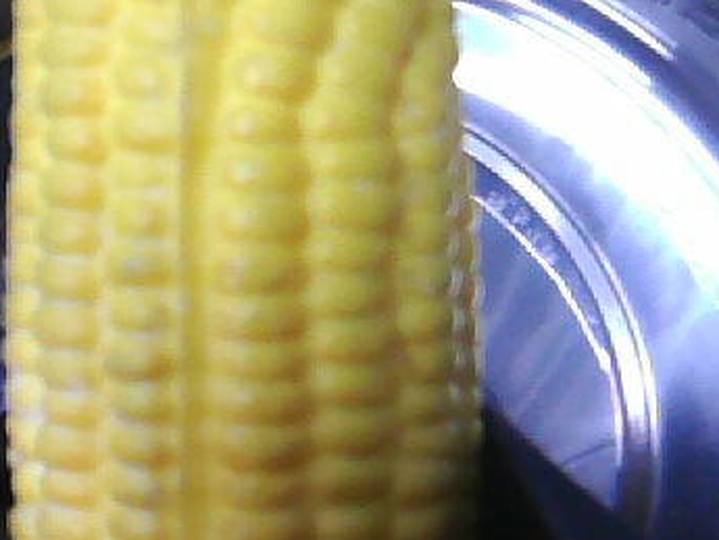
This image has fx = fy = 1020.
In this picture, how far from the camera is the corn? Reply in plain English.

Depth: 8.3 cm.

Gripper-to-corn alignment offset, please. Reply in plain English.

0.1 cm to the left and 3.8 cm up.

